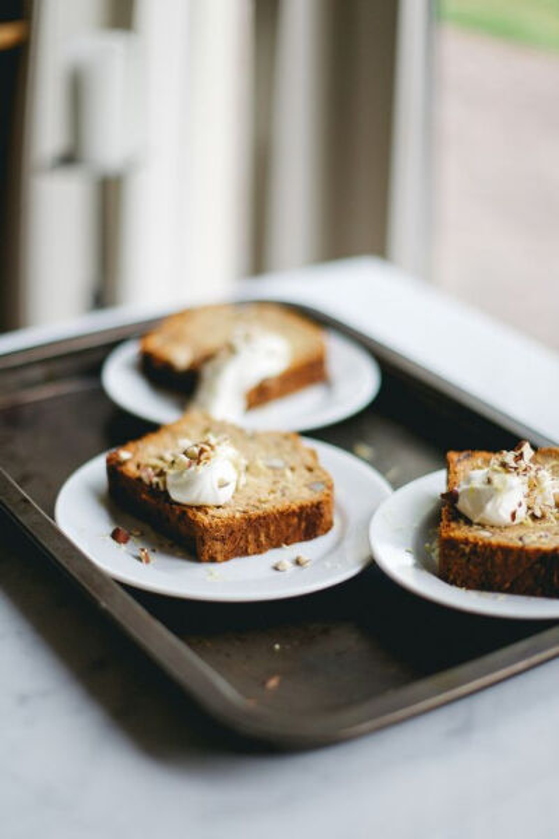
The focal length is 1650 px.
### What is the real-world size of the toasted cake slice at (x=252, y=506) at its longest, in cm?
Estimated 11.0 centimeters.

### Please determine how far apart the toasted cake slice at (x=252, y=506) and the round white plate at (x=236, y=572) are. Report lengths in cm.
Approximately 3.5 centimeters.

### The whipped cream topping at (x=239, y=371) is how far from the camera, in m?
Roughly 0.940 meters.

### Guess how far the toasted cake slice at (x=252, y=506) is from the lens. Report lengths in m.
I'd say 0.791 meters.

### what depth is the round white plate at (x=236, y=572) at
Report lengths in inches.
It's roughly 30.5 inches from the lens.

